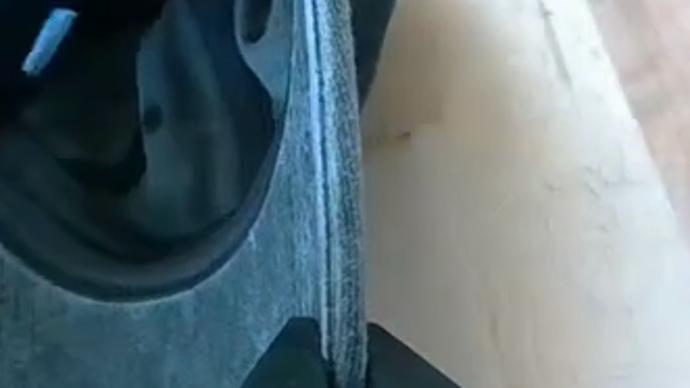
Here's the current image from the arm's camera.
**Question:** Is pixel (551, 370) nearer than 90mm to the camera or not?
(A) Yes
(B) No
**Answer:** (B) No

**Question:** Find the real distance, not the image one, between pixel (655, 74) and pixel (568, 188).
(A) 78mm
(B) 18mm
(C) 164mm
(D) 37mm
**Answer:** (D) 37mm

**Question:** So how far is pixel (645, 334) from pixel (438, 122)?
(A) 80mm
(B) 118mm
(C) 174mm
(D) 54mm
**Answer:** (A) 80mm

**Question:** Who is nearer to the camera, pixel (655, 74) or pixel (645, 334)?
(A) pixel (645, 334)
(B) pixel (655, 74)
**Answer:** (A) pixel (645, 334)

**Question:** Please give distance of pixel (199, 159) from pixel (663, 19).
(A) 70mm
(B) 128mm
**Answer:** (B) 128mm

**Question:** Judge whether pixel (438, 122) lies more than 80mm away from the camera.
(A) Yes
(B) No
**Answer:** (A) Yes

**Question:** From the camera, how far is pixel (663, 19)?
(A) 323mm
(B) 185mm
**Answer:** (B) 185mm

